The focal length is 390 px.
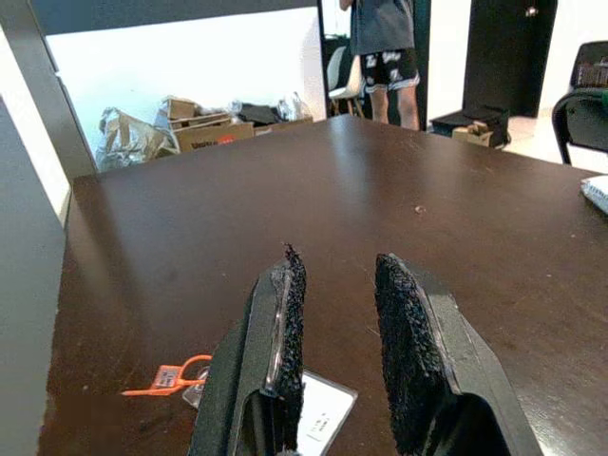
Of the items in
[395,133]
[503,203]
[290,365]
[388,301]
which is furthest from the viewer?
[395,133]

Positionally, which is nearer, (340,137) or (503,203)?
(503,203)

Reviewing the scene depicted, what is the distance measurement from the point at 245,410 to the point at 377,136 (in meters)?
0.84

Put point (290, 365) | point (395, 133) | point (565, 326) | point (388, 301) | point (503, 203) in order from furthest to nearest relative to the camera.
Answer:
1. point (395, 133)
2. point (503, 203)
3. point (565, 326)
4. point (388, 301)
5. point (290, 365)

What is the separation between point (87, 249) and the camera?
0.51 meters

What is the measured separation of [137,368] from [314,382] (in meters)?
0.14

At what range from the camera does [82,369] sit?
301 millimetres

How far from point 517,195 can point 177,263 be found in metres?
0.44

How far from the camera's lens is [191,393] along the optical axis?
0.867 feet

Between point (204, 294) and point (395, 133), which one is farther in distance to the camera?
point (395, 133)

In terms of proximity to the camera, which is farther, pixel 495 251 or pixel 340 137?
pixel 340 137

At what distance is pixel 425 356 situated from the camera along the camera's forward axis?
0.239ft

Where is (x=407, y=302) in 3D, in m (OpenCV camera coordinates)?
(0.023, 0.018, 0.087)

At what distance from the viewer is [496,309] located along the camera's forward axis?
1.040 feet

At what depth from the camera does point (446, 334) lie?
0.249 feet

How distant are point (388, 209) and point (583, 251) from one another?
0.22 m

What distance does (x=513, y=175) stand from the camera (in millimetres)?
556

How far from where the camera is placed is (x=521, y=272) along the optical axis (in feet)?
1.18

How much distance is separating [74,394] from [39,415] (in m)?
0.03

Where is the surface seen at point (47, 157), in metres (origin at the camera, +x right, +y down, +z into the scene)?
(-0.454, -0.116, 0.676)

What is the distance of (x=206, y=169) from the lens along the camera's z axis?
31.83 inches

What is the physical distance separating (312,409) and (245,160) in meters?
0.66

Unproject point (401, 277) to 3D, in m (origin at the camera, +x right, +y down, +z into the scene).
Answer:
(0.024, 0.014, 0.095)
